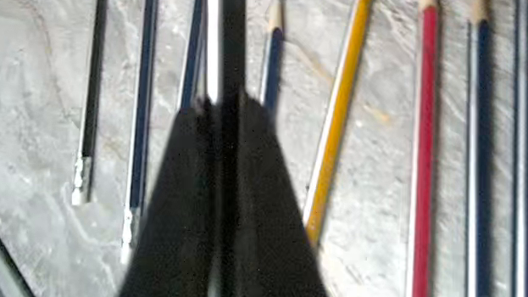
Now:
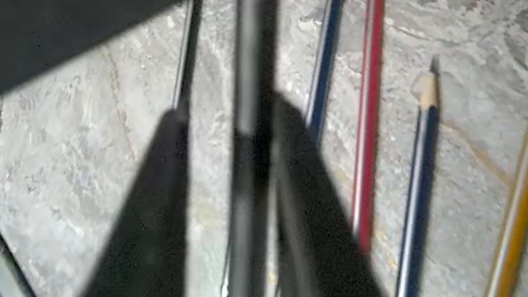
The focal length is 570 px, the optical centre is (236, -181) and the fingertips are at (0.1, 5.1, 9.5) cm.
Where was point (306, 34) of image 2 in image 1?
out of view
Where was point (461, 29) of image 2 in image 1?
out of view
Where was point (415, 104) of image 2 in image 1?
[267, 28]
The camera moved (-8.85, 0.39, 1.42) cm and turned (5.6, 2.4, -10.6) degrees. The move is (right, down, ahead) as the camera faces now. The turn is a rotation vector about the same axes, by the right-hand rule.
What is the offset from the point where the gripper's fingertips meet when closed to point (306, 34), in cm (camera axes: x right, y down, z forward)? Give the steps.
Match in image 1: out of view, so can't triangulate
Depth by eye ≈ 27.5 cm
Right of the camera ≈ 3.4 cm
Down from the camera ≈ 9.7 cm
From the fingertips = (right, down, depth) - fingertips = (3.4, 9.7, 27.5) - (0.1, 5.1, 9.5) = (3.3, 4.6, 18.0) cm
Between the fingers? no
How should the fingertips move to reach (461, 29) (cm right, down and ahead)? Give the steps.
Match in image 1: out of view, so can't triangulate
Depth by eye ≈ 23.9 cm
Right of the camera ≈ 9.5 cm
Down from the camera ≈ 8.2 cm
From the fingertips = (right, down, depth) - fingertips = (9.5, 8.2, 23.9) - (0.1, 5.1, 9.5) = (9.4, 3.1, 14.4) cm
Between the fingers? no
